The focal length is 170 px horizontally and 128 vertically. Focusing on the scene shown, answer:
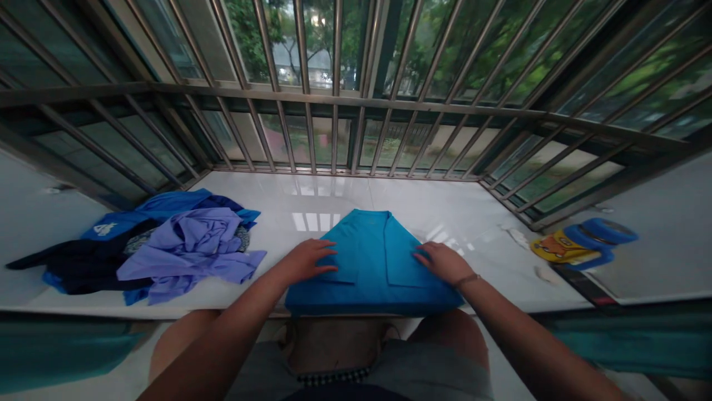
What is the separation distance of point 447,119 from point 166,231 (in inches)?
40.25

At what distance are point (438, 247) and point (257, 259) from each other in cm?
51.1

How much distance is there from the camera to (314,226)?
140.5cm

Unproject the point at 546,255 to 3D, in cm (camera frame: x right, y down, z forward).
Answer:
(64.7, 26.3, 57.0)

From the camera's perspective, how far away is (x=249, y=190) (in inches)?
41.13

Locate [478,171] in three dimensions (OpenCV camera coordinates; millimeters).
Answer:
(715, -171, 969)

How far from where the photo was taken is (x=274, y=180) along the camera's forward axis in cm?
92.3

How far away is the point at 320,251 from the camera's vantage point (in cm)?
45.5

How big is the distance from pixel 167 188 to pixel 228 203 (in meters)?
0.263

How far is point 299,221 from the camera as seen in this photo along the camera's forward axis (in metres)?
1.357

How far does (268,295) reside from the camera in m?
0.330

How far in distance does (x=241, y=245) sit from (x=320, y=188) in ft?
1.826

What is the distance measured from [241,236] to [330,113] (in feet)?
2.254

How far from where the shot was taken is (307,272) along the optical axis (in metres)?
0.407

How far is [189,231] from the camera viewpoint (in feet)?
1.453

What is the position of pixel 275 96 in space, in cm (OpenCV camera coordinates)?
(-25.3, -43.7, 57.8)

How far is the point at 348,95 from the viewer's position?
604mm

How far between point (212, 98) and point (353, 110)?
0.492 m
